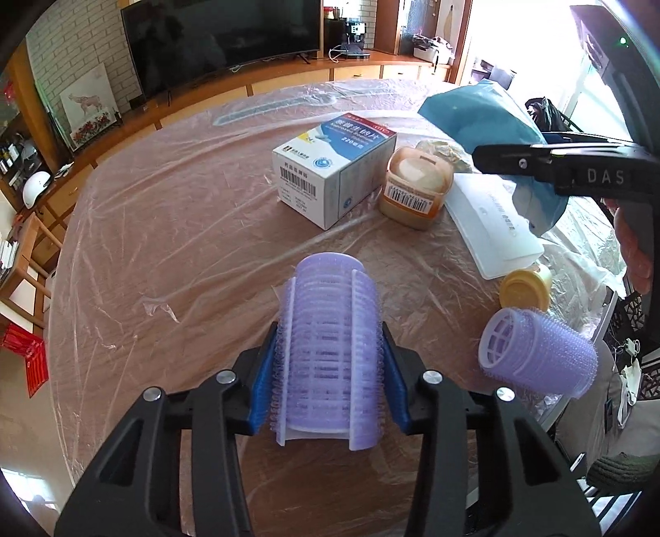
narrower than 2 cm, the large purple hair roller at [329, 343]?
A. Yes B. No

B. No

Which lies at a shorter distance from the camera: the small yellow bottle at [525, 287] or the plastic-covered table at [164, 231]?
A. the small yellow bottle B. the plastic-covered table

A. the small yellow bottle

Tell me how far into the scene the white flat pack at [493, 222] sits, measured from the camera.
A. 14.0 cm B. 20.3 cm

A. 14.0 cm

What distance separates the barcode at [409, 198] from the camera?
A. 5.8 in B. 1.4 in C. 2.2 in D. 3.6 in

A. 5.8 in

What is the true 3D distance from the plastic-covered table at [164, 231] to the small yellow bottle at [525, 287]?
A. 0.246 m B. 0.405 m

A. 0.246 m

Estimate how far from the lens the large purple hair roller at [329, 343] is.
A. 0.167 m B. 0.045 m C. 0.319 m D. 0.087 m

D. 0.087 m

